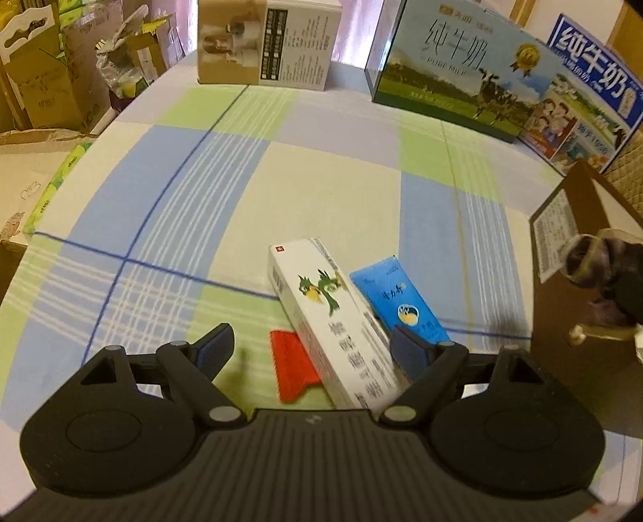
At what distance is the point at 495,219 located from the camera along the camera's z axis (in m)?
0.306

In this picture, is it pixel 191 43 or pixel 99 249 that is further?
pixel 191 43

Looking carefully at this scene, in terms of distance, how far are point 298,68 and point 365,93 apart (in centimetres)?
11.3

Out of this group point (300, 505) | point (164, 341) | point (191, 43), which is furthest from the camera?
point (191, 43)

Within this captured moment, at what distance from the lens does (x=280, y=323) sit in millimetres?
206

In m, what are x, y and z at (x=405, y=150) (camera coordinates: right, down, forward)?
(0.112, -0.129, 0.339)

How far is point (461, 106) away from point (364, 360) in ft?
1.369

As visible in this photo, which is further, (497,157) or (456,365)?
(497,157)

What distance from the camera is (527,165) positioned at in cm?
40.3

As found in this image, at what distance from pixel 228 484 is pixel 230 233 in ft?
0.700

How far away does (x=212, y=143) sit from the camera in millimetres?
291

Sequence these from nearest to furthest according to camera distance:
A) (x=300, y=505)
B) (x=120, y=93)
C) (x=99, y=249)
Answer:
(x=300, y=505)
(x=99, y=249)
(x=120, y=93)

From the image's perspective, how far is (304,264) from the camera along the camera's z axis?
196 millimetres

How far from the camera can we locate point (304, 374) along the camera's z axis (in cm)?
17.6

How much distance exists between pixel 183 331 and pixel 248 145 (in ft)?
0.663

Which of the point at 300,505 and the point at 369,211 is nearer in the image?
the point at 300,505

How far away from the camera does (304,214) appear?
0.852ft

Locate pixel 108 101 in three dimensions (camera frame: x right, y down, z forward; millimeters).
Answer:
(-745, -563, 794)

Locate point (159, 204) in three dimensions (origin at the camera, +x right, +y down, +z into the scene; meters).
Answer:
(-0.137, -0.046, 0.241)

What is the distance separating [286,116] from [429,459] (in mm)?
362

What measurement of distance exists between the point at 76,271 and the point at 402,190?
1.052ft

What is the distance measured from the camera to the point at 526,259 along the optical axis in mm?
282

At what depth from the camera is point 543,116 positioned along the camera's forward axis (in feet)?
1.259
